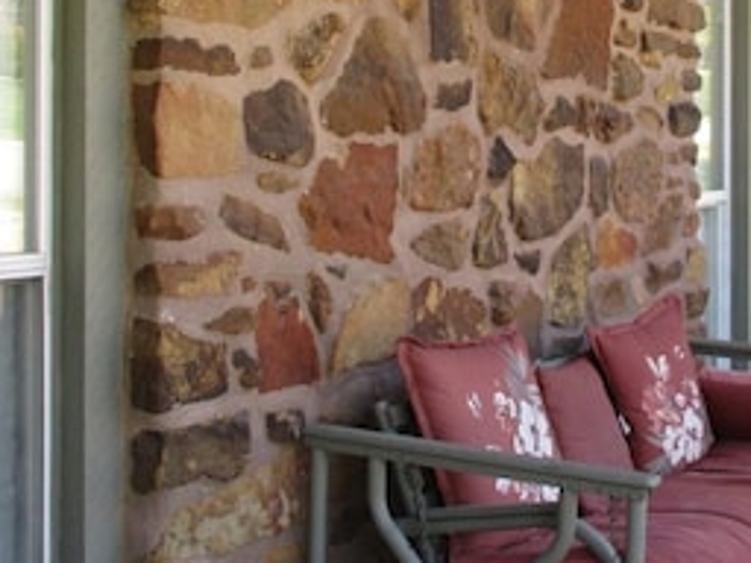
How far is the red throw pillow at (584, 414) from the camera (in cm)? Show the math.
Endpoints: (565, 360), (599, 466)
Physical size ≈ 27.4 cm
Apparent size = √((599 - 565)² + (466 - 360)²) = 111 px
Focal length ≈ 1490 px
Depth = focal length · physical size / apparent size = 1490 · 27.4 / 111 = 367.8 cm
